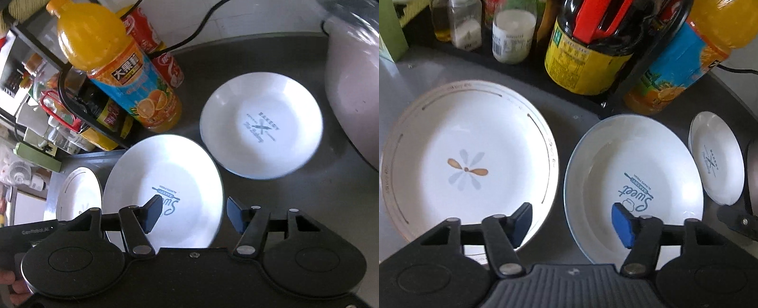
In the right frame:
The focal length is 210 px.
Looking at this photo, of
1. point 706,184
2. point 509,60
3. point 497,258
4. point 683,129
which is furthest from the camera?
point 683,129

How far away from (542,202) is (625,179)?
4.64 inches

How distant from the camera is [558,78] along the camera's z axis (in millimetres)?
250

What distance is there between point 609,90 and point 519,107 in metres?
0.120

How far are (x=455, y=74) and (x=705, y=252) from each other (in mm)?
323

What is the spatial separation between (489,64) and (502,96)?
7.3cm

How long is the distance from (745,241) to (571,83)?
0.471 m

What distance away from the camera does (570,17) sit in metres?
0.184

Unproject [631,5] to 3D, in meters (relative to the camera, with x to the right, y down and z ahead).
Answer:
(0.059, -0.141, 0.157)

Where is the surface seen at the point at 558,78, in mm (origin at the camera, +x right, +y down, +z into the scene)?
(-12, -93, 249)

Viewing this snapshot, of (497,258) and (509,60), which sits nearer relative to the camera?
(497,258)

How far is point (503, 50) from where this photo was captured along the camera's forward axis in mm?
244

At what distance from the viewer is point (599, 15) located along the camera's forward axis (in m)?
0.157

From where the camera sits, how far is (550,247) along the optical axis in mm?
225

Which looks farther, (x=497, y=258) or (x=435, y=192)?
(x=435, y=192)

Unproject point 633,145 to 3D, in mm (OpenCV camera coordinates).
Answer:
(87, -11, 277)

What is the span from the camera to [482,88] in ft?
0.747

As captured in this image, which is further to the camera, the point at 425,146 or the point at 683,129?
the point at 683,129

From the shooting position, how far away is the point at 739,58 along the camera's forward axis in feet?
0.952

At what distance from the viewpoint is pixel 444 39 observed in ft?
0.827

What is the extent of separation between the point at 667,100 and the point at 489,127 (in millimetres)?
234

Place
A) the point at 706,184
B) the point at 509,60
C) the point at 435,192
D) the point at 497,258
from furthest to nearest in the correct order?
1. the point at 706,184
2. the point at 509,60
3. the point at 435,192
4. the point at 497,258

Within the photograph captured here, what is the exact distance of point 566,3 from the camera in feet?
0.602
